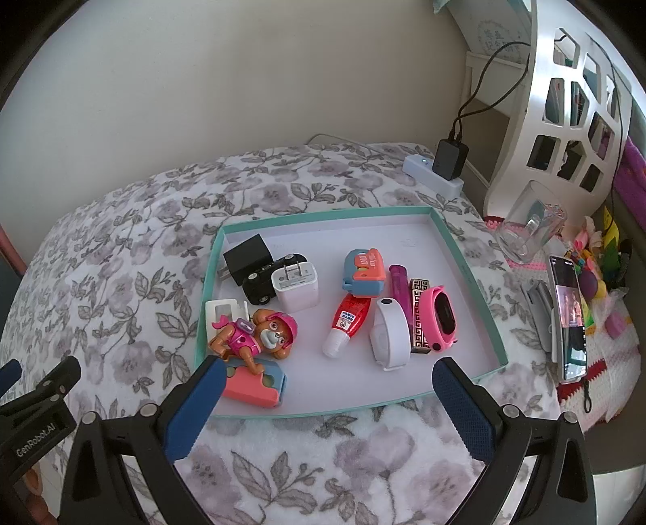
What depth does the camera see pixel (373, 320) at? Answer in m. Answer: 0.250
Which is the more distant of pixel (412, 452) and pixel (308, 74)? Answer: pixel (308, 74)
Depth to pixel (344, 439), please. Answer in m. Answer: 0.185
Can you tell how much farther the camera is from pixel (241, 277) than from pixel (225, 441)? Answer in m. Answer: 0.087
